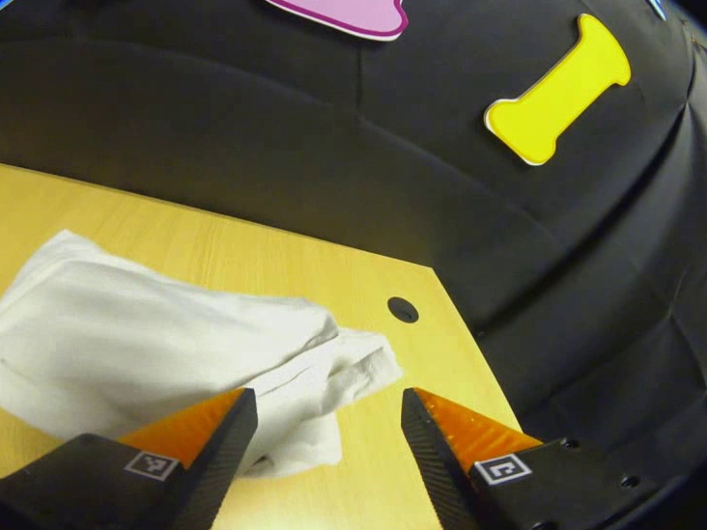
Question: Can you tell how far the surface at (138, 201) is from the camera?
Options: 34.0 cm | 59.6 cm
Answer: 34.0 cm

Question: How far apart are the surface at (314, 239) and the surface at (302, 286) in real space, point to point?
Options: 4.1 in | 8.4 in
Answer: 4.1 in

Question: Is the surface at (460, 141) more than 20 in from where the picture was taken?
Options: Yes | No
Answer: No

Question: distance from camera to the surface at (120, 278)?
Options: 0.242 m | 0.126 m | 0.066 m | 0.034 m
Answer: 0.242 m

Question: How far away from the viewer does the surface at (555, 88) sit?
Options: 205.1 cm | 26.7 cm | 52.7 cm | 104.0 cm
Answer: 26.7 cm

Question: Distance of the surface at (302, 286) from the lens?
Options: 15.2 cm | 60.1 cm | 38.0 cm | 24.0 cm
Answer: 38.0 cm

